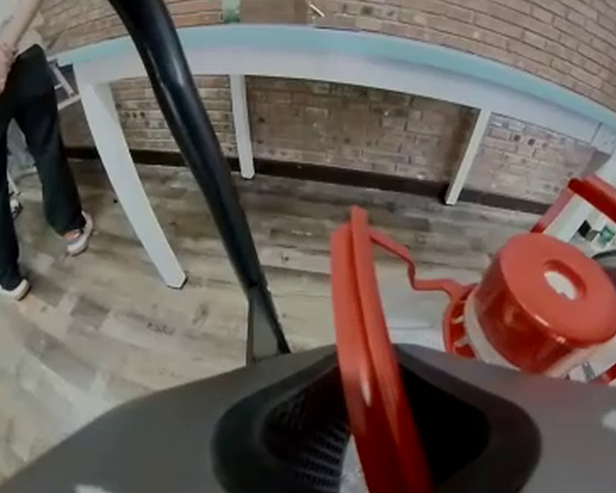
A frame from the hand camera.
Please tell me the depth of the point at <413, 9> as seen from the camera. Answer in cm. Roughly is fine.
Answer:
67 cm
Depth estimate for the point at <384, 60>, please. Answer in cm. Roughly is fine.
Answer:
28 cm
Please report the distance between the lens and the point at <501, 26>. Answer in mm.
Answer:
600 mm
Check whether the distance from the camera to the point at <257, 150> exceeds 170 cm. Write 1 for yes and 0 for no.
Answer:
0
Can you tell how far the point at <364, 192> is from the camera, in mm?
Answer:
1265 mm
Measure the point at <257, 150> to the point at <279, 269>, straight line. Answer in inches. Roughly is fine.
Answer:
27 in
